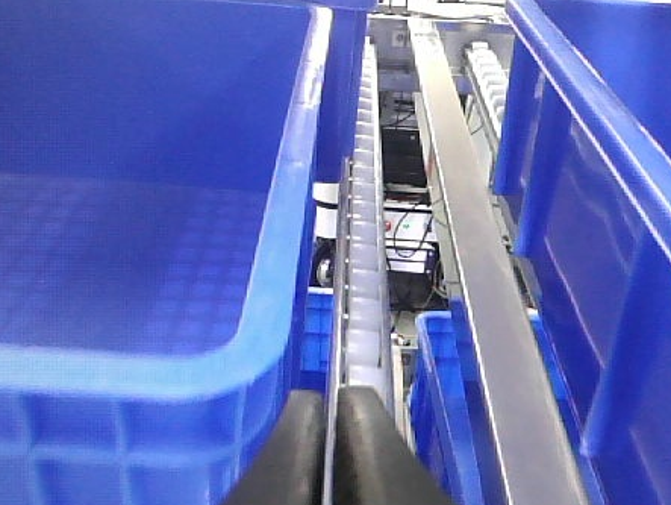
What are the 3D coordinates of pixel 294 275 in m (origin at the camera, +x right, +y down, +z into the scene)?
(-0.013, 0.007, 0.241)

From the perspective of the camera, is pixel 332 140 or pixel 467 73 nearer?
pixel 332 140

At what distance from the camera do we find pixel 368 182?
0.679m

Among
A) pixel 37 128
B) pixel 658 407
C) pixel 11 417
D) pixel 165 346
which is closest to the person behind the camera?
pixel 11 417

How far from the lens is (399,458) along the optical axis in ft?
0.303

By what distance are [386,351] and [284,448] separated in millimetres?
381

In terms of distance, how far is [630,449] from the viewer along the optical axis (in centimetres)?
34.3

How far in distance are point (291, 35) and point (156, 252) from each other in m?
0.188

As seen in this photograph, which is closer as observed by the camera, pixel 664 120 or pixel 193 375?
pixel 193 375

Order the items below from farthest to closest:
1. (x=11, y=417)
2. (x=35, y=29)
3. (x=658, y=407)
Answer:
(x=35, y=29) → (x=658, y=407) → (x=11, y=417)

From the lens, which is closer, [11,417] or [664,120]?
[11,417]

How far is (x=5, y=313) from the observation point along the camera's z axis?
470 mm

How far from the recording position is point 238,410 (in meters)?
0.203

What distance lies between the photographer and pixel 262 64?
56.3cm

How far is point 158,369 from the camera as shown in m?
0.198

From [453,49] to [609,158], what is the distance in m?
0.800

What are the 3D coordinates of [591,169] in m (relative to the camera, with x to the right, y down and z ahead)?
(0.143, -0.047, 0.418)

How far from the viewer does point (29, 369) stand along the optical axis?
19.5cm

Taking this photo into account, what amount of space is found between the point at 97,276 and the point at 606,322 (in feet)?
1.072

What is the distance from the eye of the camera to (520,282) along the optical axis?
53.3cm

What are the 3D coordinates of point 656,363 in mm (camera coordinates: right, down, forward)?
(136, 47, 318)

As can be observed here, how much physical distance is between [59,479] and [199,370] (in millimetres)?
56

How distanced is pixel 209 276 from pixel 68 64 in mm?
206
